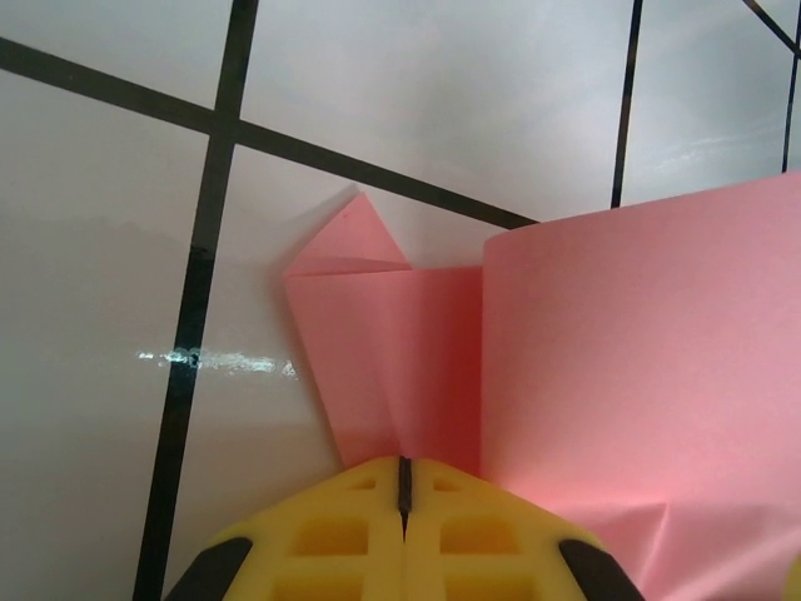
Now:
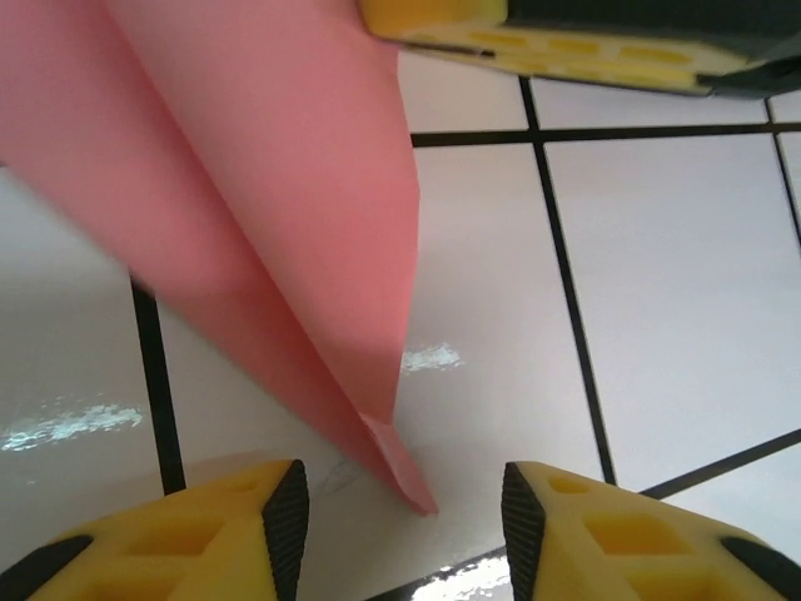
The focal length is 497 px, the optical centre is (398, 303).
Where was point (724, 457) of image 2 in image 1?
out of view
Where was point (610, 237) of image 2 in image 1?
out of view
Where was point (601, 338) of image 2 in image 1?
out of view
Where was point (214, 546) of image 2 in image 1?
on the gripper
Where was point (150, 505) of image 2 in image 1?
on the gripper
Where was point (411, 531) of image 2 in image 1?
out of view
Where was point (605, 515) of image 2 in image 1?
on the gripper
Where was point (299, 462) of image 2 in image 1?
on the gripper
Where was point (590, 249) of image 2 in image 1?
out of view
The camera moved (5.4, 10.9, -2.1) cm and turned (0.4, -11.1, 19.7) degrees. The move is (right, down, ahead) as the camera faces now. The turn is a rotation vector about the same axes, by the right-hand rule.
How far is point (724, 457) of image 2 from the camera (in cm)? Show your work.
Same point in image 1: out of view, so can't triangulate
Depth ≈ 14.1 cm
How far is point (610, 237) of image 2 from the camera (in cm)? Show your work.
Same point in image 1: out of view, so can't triangulate
Depth ≈ 13.7 cm
